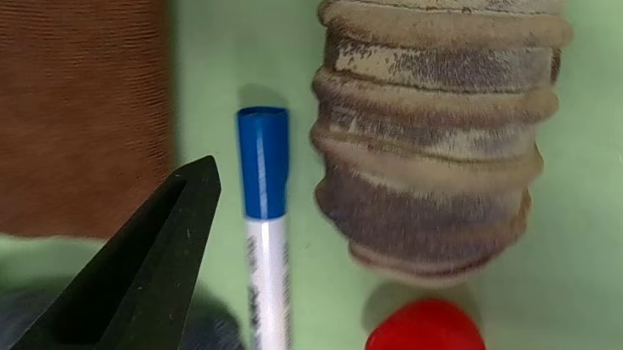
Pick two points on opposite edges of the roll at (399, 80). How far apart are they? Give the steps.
Actual size ≈ 6.6 cm
Opposite edges: (315, 73), (555, 93)
Size in the image = √((555 - 315)² + (93 - 73)²) = 241 px
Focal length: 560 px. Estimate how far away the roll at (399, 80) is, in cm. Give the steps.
Distance from the camera = focal length × actual size / size in the image = 560 × 6.6 / 241 = 15.3 cm
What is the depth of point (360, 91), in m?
0.146
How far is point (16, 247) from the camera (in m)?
0.253
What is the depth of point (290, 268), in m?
0.223
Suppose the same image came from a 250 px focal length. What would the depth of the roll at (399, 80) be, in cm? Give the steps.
Distance from the camera = focal length × actual size / size in the image = 250 × 6.6 / 241 = 6.8 cm
